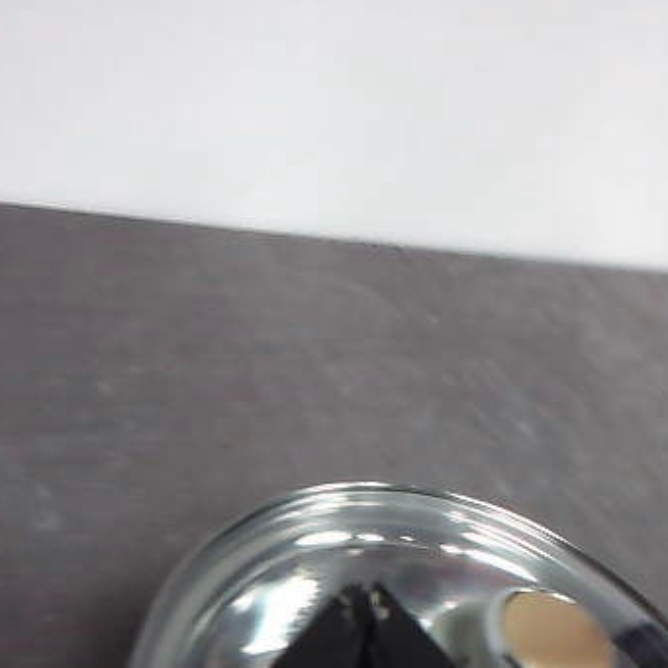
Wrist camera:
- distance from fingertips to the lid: 6 inches
